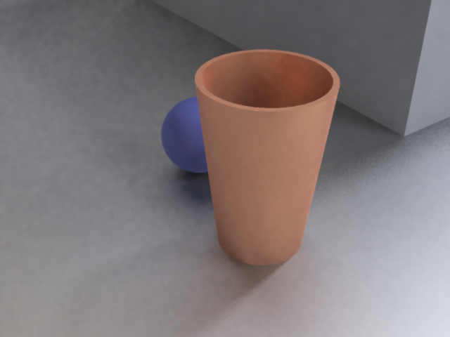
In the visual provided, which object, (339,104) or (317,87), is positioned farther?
(339,104)

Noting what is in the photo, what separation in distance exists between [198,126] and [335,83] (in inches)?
4.06

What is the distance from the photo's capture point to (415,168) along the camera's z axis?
373 mm

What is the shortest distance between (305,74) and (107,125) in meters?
0.18

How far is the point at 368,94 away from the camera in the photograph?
1.382 feet

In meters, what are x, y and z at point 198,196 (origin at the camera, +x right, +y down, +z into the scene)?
(-0.016, 0.017, 0.347)

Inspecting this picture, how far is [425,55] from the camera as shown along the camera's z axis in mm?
375

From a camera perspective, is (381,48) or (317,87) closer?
(317,87)

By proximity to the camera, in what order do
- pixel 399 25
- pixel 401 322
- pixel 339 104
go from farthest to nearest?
1. pixel 339 104
2. pixel 399 25
3. pixel 401 322

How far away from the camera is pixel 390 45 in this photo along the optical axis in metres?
0.39

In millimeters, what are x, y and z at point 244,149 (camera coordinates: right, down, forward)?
(8, -8, 251)

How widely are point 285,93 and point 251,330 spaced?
119 millimetres

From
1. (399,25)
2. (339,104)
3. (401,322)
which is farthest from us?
(339,104)

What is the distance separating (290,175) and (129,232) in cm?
10.7

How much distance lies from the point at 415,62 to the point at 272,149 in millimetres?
176

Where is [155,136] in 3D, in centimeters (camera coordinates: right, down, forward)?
(-4.9, -2.3, 40.5)

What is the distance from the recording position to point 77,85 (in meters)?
0.47

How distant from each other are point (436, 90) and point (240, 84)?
0.585 feet

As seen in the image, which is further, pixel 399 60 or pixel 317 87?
pixel 399 60

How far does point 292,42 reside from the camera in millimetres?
475

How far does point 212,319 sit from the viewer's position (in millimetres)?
268

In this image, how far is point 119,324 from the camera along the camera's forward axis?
265 millimetres

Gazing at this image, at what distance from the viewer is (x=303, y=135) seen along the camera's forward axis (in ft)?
0.81
